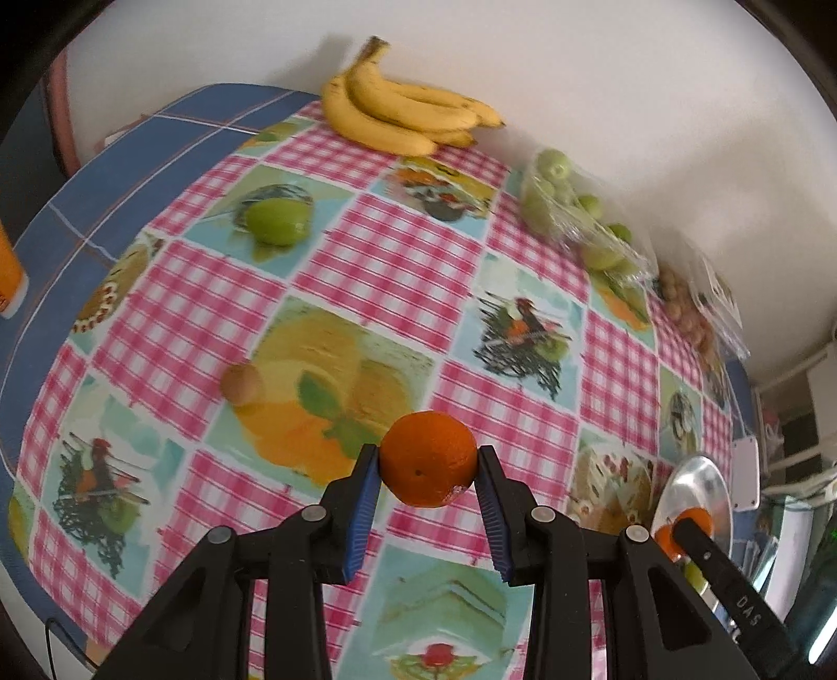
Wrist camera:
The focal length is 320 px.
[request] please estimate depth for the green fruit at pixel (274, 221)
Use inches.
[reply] 7.8in.
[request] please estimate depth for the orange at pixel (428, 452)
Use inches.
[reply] 3.9in.
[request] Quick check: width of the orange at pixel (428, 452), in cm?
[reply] Probably around 3.3cm.
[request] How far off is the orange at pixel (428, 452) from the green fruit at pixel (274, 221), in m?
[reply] Roughly 0.198m in a straight line.
